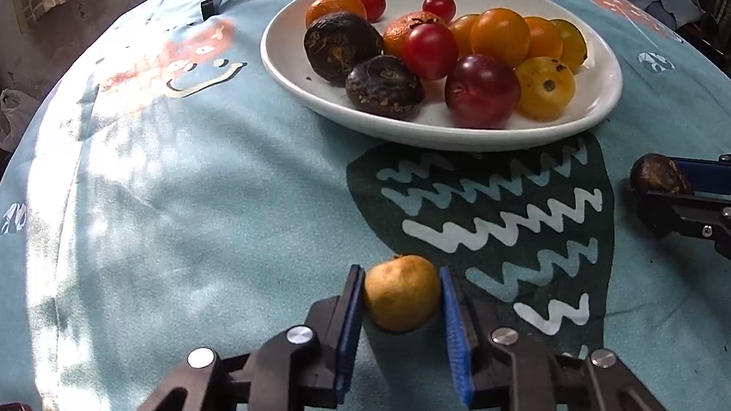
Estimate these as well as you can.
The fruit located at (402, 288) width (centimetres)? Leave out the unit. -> 2.6
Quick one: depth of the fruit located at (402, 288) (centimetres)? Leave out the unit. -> 10.5
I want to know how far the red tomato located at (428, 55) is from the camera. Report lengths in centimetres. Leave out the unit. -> 16.3
